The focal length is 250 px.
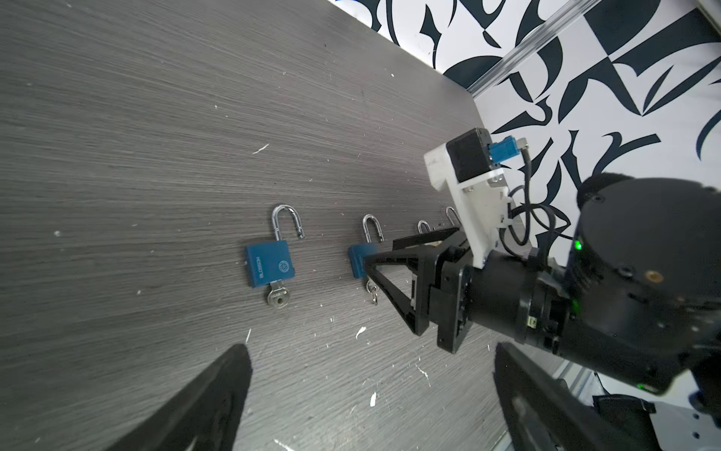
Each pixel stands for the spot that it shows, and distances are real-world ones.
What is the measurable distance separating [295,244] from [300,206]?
4.2 cm

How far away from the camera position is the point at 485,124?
2.747 ft

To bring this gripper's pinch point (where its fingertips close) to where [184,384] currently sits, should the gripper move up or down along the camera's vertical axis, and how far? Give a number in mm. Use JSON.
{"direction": "down", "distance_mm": 59}

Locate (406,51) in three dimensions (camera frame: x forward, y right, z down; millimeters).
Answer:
(615, 90, -374)

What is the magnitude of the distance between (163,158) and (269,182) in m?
0.09

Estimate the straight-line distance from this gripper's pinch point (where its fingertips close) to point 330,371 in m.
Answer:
0.17

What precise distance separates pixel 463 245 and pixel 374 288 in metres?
0.14

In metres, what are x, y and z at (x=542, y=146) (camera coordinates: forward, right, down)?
(0.714, 0.491, -0.184)

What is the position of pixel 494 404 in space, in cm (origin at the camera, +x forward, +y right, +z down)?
(36.2, 18.0, 25.4)

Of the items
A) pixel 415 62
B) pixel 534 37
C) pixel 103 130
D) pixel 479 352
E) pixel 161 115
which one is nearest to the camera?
pixel 103 130

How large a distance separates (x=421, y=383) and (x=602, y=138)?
70.1 centimetres

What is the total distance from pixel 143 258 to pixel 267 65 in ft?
0.84

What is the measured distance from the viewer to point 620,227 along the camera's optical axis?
0.11 m

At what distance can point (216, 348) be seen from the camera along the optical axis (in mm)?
193

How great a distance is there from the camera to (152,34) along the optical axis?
24.8 centimetres

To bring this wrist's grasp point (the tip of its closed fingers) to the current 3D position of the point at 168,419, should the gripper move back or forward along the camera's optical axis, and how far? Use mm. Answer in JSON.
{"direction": "back", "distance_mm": 34}

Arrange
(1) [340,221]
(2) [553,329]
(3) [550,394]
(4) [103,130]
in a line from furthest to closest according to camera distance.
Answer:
(1) [340,221]
(4) [103,130]
(2) [553,329]
(3) [550,394]

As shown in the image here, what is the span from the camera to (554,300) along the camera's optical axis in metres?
0.16

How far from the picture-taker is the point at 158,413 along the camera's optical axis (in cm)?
6.1

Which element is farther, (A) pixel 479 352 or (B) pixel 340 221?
(A) pixel 479 352

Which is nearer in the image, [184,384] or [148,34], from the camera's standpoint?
[184,384]

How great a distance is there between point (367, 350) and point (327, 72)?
0.37 m

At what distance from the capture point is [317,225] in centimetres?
28.6

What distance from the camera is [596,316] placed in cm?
12.6

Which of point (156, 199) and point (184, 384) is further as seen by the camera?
point (156, 199)

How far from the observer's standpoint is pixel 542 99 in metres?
0.72

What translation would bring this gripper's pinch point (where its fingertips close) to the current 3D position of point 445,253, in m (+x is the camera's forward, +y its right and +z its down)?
(0.096, 0.058, -0.024)
